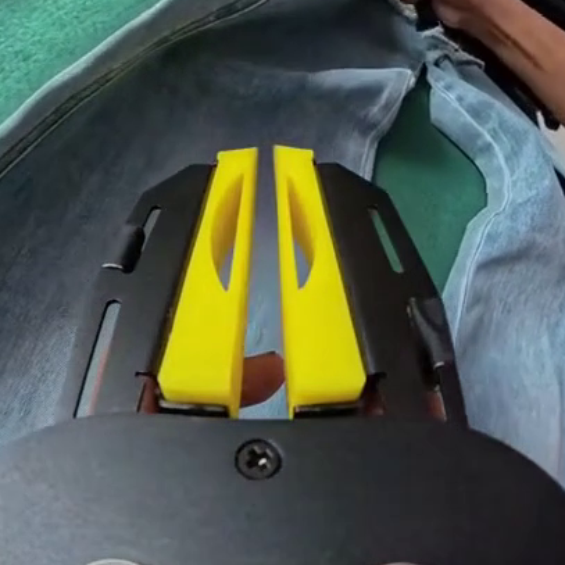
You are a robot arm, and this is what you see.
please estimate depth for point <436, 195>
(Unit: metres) around 0.286 metres
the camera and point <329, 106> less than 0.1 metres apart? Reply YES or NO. NO
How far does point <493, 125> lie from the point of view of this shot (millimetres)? around 289 millimetres
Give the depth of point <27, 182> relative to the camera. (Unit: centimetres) around 15.6 centimetres
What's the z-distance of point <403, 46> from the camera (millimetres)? around 321 millimetres
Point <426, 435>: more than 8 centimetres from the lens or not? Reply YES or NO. NO
